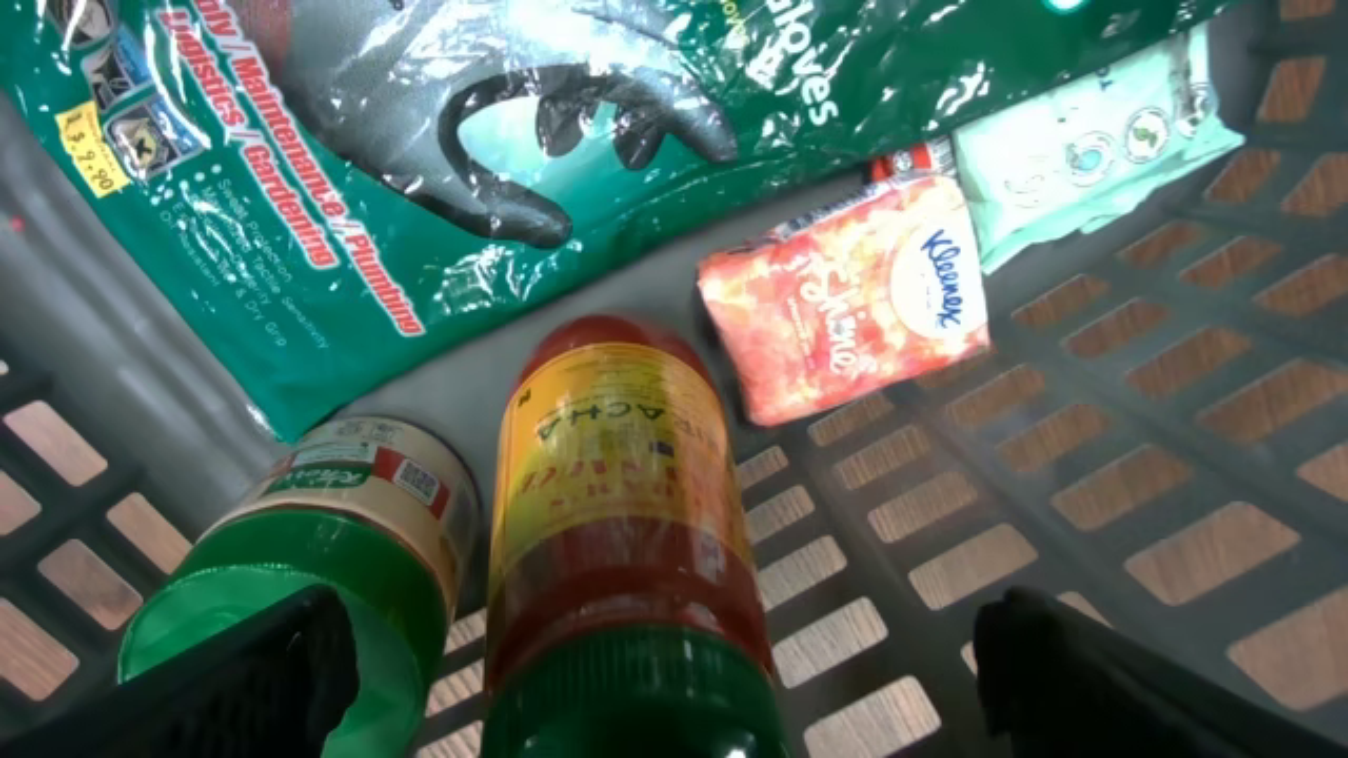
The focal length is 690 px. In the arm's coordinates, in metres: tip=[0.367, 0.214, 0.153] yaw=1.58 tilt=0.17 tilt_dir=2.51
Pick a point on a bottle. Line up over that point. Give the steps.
Bottle: pixel (628, 651)
Going straight down, the gripper lands at: (631, 363)
Gap right in the image ≈ -0.006 m
Gap up in the image ≈ -0.004 m
Image right, in the arm's axes = (cos(yaw), sin(yaw)) = (cos(1.58), sin(1.58)) = (-0.009, 1.000)
Image up, in the arm's axes = (-sin(yaw), cos(yaw)) = (-1.000, -0.009)
Move = gap right × image right + gap up × image up = -0.006 × (-0.009, 1.000) + (-0.004) × (-1.000, -0.009) = (0.004, -0.006) m
Target = tip + move = (0.367, 0.214) + (0.004, -0.006) = (0.371, 0.208) m
Distance to move = √(0.004² + (-0.006)²) = 0.007 m
Lined up before the move (within 0.02 m)? 0.007 < 0.02, so yes
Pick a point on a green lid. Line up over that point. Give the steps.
Green lid: pixel (582, 706)
Going straight down, the gripper lands at: (631, 363)
Gap right in the image ≈ -0.012 m
Gap up in the image ≈ -0.007 m
Image right, in the arm's axes = (cos(yaw), sin(yaw)) = (cos(1.58), sin(1.58)) = (-0.009, 1.000)
Image up, in the arm's axes = (-sin(yaw), cos(yaw)) = (-1.000, -0.009)
Move = gap right × image right + gap up × image up = -0.012 × (-0.009, 1.000) + (-0.007) × (-1.000, -0.009) = (0.007, -0.012) m
Target = tip + move = (0.367, 0.214) + (0.007, -0.012) = (0.374, 0.202) m
Distance to move = √(0.007² + (-0.012)²) = 0.014 m
Lined up before the move (within 0.02 m)? 0.014 < 0.02, so yes
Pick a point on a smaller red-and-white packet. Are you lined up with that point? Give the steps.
Smaller red-and-white packet: pixel (849, 308)
Going straight down, the gripper lands at: (631, 363)
Gap right in the image ≈ 0.063 m
Gap up in the image ≈ 0.019 m
Image right, in the arm's axes = (cos(yaw), sin(yaw)) = (cos(1.58), sin(1.58)) = (-0.009, 1.000)
Image up, in the arm's axes = (-sin(yaw), cos(yaw)) = (-1.000, -0.009)
Move = gap right × image right + gap up × image up = 0.063 × (-0.009, 1.000) + 0.019 × (-1.000, -0.009) = (-0.020, 0.063) m
Target = tip + move = (0.367, 0.214) + (-0.020, 0.063) = (0.347, 0.277) m
Distance to move = √((-0.020)² + 0.063²) = 0.066 m
Lined up (within 0.02 m)? 0.066 ≥ 0.02, so no
